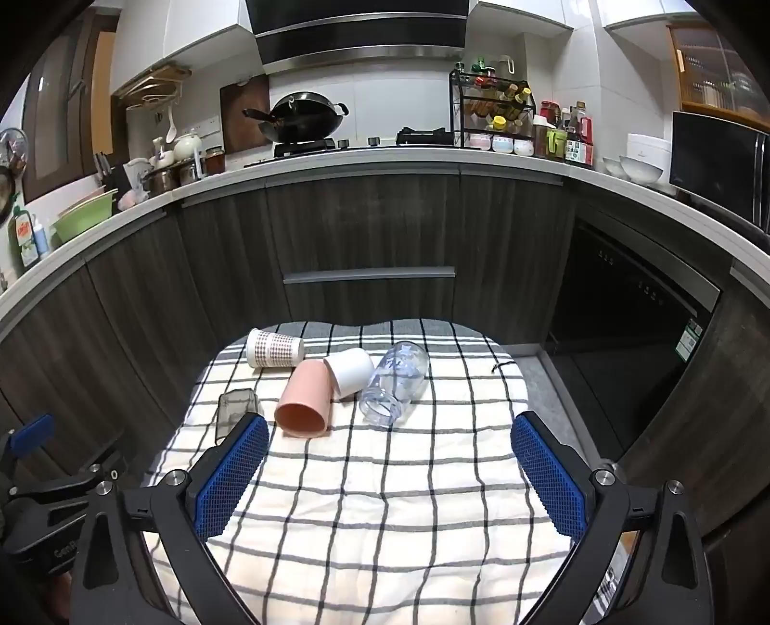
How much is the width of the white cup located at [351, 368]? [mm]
66
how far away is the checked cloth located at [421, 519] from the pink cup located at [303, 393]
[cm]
22.1
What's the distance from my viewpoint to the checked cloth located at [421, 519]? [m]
0.293
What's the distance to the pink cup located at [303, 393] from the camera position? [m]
0.380
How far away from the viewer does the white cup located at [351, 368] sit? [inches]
17.1
